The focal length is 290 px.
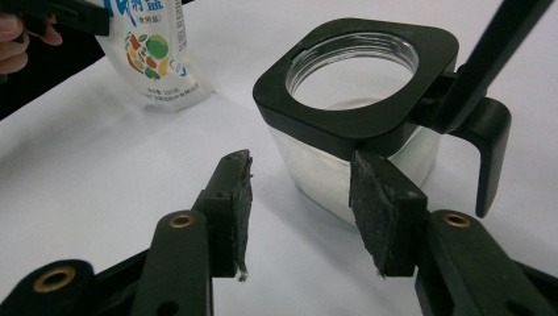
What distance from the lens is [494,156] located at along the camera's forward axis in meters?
0.102

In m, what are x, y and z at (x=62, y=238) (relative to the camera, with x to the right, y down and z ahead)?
(-0.172, 0.065, 0.226)

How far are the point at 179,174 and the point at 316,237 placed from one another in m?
0.128

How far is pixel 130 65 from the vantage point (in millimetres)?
259

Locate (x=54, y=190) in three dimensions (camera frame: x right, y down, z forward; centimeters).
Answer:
(-21.3, 3.1, 27.0)

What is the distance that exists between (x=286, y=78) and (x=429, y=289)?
0.101 metres

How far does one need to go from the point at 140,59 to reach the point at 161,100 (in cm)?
4.4

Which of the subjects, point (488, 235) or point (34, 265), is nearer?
point (488, 235)

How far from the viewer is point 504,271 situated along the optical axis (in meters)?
0.053

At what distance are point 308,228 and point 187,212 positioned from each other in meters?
0.111

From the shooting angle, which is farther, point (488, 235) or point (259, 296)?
point (259, 296)

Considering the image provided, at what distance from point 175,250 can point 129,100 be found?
33.3 centimetres

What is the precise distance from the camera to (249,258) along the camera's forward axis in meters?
0.171

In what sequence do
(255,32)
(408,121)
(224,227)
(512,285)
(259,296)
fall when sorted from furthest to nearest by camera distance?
(255,32) > (259,296) > (408,121) > (224,227) > (512,285)

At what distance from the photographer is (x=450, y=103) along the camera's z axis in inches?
2.60

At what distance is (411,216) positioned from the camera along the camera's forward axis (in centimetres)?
7.0

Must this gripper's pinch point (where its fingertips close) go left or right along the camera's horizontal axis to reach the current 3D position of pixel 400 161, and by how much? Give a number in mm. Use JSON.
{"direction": "right", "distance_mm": 44}

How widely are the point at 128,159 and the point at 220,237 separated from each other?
0.760ft

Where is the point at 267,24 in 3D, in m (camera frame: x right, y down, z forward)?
(-0.014, -0.170, 0.364)

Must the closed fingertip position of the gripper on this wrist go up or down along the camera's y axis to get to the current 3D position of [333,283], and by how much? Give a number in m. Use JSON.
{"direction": "down", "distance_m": 0.059}

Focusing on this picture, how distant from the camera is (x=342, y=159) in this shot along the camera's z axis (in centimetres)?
10.5

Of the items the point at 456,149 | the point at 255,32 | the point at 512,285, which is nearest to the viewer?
the point at 512,285

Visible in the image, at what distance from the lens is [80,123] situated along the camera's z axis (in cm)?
33.9

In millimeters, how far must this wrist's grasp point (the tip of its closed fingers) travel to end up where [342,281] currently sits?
72

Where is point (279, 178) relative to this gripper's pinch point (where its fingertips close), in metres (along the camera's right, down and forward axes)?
(-0.008, 0.008, 0.090)

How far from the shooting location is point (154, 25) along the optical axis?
23.2cm
